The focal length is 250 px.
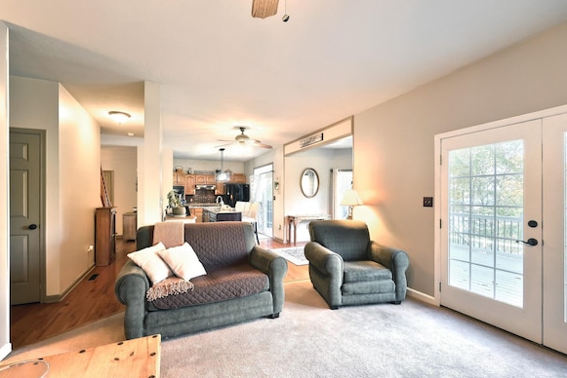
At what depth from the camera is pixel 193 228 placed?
2955mm

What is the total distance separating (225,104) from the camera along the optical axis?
3.79 metres

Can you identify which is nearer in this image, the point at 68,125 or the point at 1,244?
the point at 1,244

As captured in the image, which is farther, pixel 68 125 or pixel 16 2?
pixel 68 125

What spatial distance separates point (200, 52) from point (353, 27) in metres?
1.38

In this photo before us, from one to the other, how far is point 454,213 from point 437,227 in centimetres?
24

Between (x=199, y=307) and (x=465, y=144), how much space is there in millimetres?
3134

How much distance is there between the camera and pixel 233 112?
4.14 metres

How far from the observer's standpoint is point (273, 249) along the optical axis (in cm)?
587

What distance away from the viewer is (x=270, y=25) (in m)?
2.04

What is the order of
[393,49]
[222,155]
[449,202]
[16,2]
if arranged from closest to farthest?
[16,2] → [393,49] → [449,202] → [222,155]

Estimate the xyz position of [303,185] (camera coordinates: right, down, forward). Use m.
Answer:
(0.51, -0.08, 6.80)

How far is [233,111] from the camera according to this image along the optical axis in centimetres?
409

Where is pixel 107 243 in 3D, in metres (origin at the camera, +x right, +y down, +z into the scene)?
(-3.20, 0.99, 4.53)

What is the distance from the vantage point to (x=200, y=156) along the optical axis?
337 inches

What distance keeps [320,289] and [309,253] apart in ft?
1.50

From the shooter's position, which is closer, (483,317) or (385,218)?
(483,317)

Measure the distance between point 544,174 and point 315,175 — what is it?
4.95 metres

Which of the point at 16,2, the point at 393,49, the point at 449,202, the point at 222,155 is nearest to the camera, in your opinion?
the point at 16,2

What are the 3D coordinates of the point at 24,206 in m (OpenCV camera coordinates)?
(-3.07, 0.21, 2.94)

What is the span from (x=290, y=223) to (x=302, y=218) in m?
0.36

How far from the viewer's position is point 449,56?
2537 millimetres

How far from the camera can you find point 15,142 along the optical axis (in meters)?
2.92
